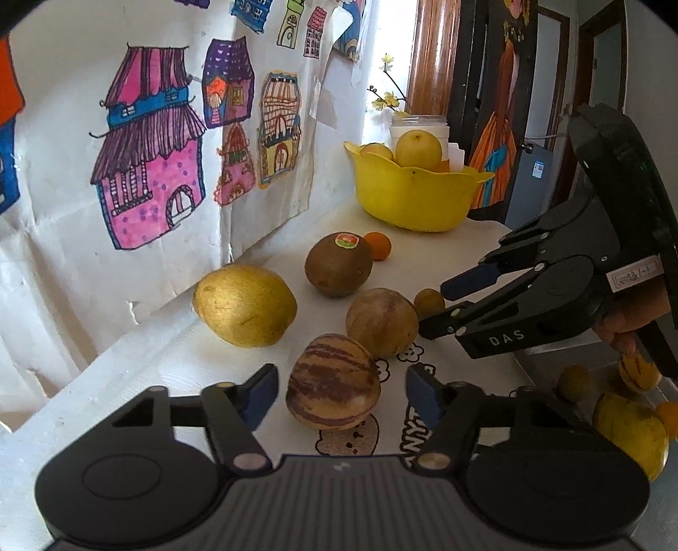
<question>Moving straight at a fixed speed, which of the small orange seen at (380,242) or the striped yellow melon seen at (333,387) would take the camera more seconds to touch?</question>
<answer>the small orange</answer>
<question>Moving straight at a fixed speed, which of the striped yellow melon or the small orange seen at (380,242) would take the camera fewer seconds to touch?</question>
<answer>the striped yellow melon</answer>
